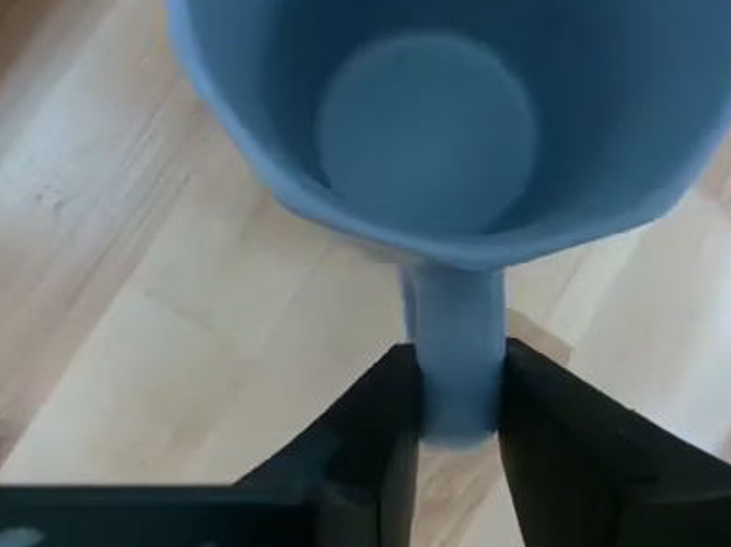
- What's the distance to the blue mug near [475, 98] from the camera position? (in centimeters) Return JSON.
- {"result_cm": 14.1}
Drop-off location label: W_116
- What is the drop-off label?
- The drop-off label is W_116.
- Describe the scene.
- A gripper with dark fingers is closed around the handle of a blue cup, seen from above. The cup looks empty and has a slightly angular rim. Behind it is a light wooden surface with visible grain.
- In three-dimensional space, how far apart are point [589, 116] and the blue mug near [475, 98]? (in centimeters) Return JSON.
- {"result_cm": 3.0}
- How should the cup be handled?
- Hold it firmly by its handle and keep it upright so it doesn't slip or tip.
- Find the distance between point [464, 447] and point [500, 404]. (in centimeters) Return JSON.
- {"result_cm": 1.0}
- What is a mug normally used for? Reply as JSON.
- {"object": "mug", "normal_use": "holding drinks such as coffee or tea"}
